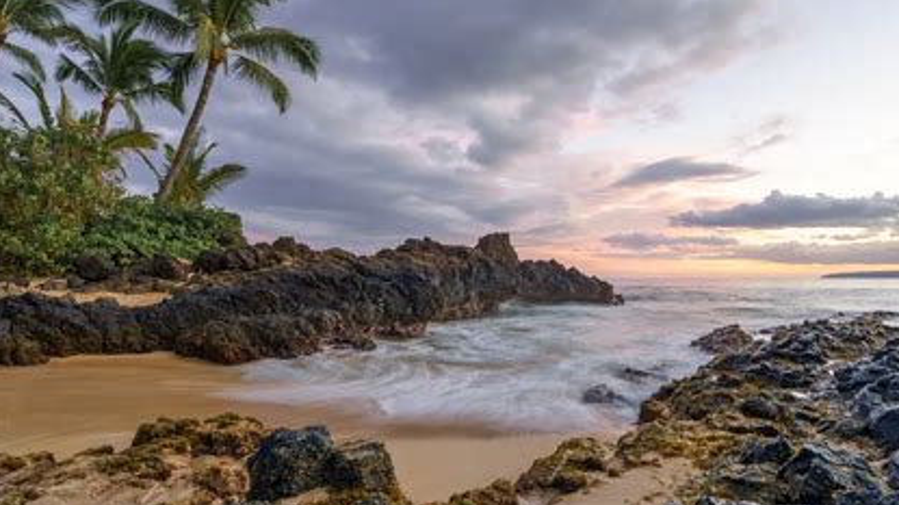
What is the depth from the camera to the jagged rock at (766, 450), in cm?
386.7
